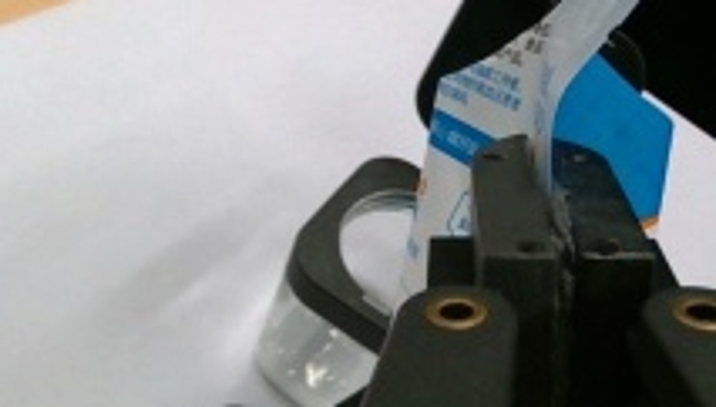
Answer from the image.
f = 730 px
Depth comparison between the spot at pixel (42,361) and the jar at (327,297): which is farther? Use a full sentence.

Of the pair the spot at pixel (42,361) and the jar at (327,297), the one farther out is the spot at pixel (42,361).

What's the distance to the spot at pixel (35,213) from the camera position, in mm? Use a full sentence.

The spot at pixel (35,213) sits 329 mm from the camera.

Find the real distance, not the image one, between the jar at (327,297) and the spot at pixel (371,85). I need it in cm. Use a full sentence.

Taking depth into account, the jar at (327,297) and the spot at pixel (371,85) are 22.6 cm apart.

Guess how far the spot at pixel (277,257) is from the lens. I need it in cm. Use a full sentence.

The depth of the spot at pixel (277,257) is 34.8 cm.

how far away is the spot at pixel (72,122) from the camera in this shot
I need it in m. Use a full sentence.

The camera sees the spot at pixel (72,122) at a depth of 0.366 m.

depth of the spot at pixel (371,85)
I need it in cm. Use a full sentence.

From where the picture was taken, the spot at pixel (371,85) is about 44.5 cm away.

